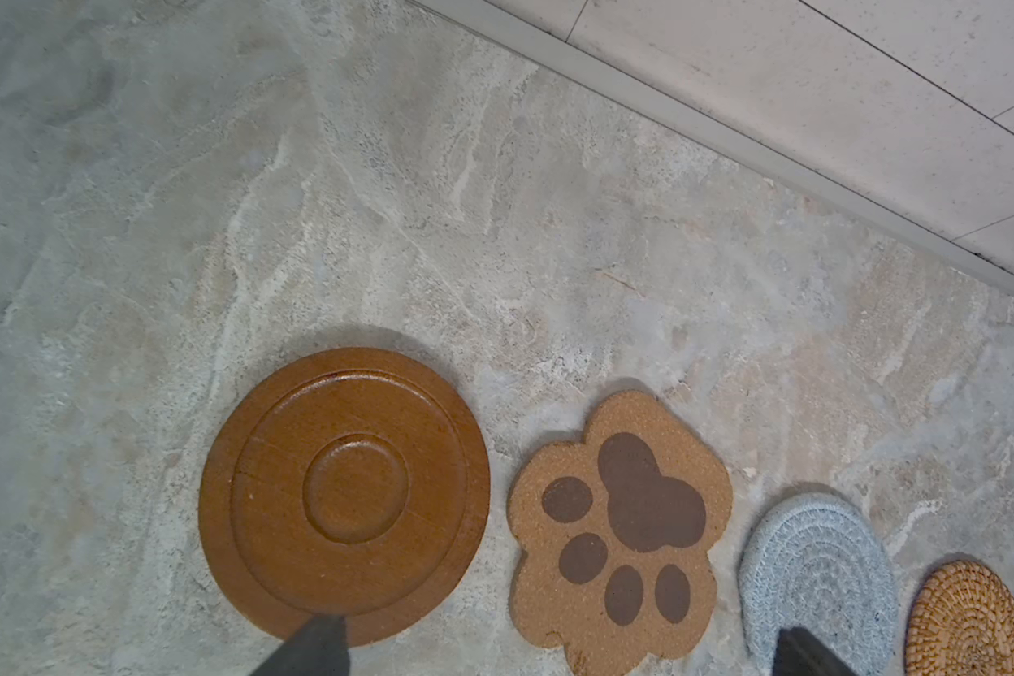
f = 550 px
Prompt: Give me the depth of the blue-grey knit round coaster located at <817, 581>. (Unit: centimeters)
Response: 29.9 centimeters or so.

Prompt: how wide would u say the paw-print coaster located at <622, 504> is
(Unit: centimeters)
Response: Looks like 11.9 centimeters.

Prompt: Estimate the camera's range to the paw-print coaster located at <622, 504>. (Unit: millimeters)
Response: Close to 266 millimeters.

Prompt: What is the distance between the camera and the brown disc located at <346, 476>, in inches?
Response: 8.8 inches.

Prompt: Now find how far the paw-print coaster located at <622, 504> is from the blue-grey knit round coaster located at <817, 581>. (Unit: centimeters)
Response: Roughly 12.6 centimeters in a straight line.

